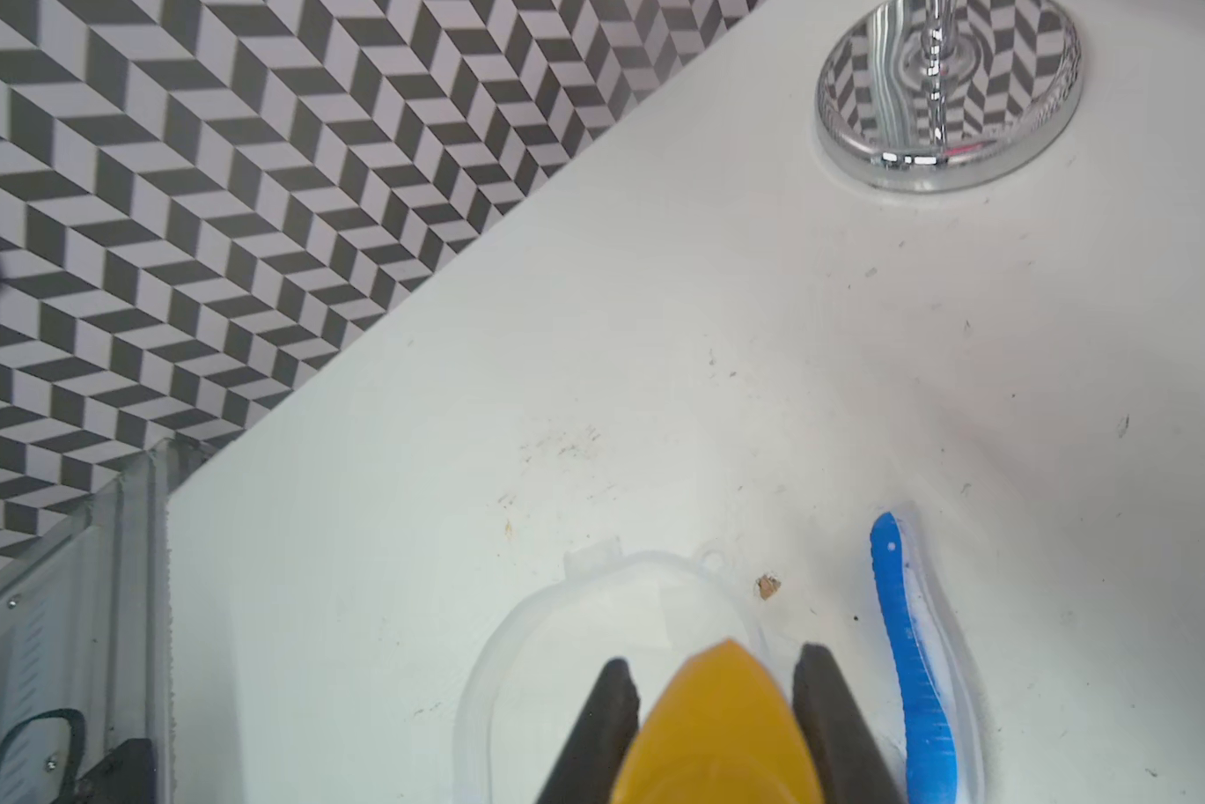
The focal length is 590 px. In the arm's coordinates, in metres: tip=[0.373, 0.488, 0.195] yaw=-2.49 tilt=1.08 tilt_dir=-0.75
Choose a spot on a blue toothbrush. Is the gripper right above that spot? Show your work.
Blue toothbrush: at (921, 674)
Where the gripper would land: (687, 685)
Gap right in the picture ≈ 0.042 m
Gap up in the picture ≈ 0.019 m
Picture right, in the arm's axes = (cos(yaw), sin(yaw)) = (cos(-2.49), sin(-2.49)) = (-0.795, -0.606)
Picture up, in the arm's axes = (-sin(yaw), cos(yaw)) = (0.606, -0.795)
Move = gap right × picture right + gap up × picture up = 0.042 × (-0.795, -0.606) + 0.019 × (0.606, -0.795) = (-0.022, -0.041) m
Goal = tip + move = (0.373, 0.488) + (-0.022, -0.041) = (0.351, 0.447) m
Distance to move = √((-0.022)² + (-0.041)²) = 0.047 m
Lined up (within 0.02 m)? 0.047 ≥ 0.02, so no
